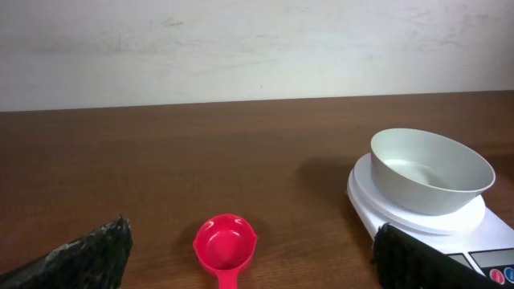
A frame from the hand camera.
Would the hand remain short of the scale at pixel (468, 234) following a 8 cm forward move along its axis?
Yes
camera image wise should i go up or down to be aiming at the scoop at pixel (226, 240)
down
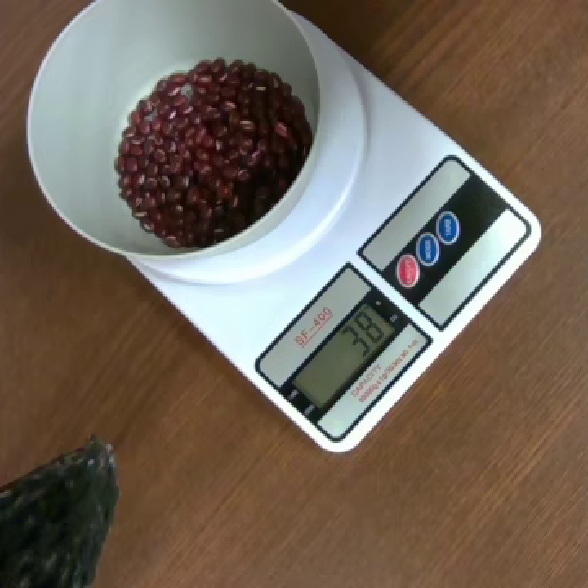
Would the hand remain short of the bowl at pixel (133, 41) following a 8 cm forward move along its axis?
Yes
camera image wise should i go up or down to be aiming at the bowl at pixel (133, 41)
up
